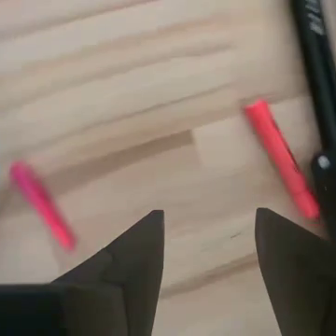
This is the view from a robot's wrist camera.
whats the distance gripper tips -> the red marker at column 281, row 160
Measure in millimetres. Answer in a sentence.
Measured at the fingertips, my distance to the red marker at column 281, row 160 is 187 mm.
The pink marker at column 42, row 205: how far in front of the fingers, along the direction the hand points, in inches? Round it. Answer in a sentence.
The forward offset of the pink marker at column 42, row 205 from the gripper's fingertips along the tool axis is 5 in.
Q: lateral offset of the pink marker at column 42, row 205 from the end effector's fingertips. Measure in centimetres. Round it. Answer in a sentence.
The left/right displacement of the pink marker at column 42, row 205 relative to the tool tip is 13 cm left.
